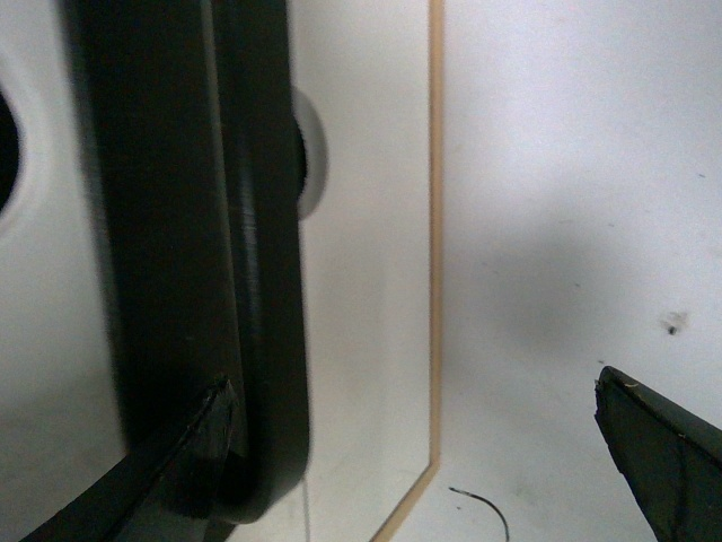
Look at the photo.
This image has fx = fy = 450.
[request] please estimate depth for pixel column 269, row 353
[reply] About 9 cm from the camera.
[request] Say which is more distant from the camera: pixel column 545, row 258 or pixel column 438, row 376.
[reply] My answer is pixel column 438, row 376.
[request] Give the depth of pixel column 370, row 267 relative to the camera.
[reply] Pixel column 370, row 267 sits about 18 cm away.
